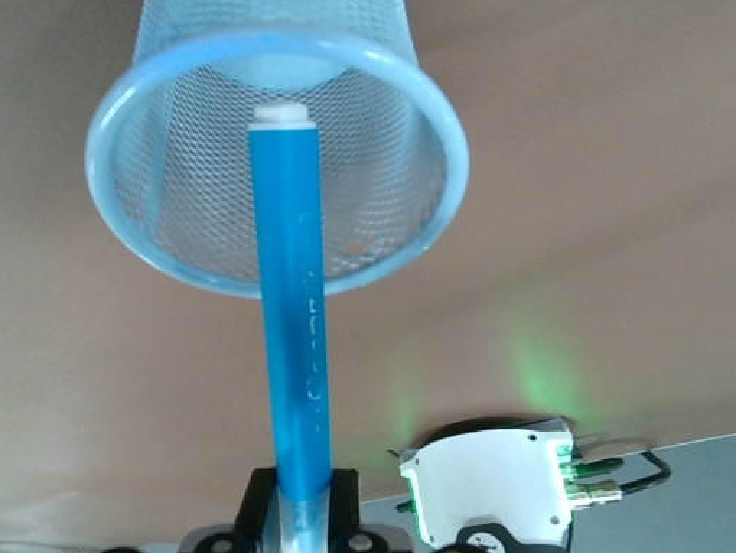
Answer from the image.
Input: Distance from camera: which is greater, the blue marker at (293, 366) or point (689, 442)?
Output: Looks like point (689, 442).
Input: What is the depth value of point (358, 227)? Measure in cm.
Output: It's roughly 17.5 centimeters from the lens.
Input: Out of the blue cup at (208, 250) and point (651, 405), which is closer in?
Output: The blue cup at (208, 250) is nearer.
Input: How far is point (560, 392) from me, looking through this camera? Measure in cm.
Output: I'd estimate 50.8 centimeters.
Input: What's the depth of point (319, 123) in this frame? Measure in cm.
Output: Approximately 20.3 centimeters.
